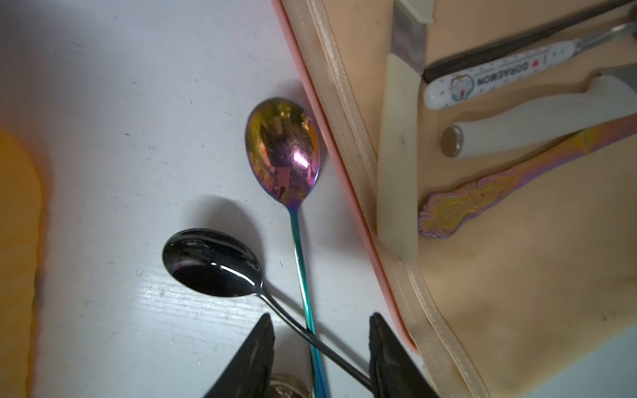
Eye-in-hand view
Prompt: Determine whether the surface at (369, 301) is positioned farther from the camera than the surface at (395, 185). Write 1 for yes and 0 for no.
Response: 1

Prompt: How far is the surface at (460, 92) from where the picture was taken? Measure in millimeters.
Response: 120

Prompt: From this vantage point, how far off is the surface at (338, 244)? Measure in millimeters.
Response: 139

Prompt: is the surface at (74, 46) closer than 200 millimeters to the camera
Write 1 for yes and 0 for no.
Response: 1

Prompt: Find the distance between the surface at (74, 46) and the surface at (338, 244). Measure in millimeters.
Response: 176

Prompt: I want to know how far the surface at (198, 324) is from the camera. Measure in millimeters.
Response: 138

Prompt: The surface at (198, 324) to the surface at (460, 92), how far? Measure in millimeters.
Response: 197

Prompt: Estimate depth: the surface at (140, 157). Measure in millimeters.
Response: 125

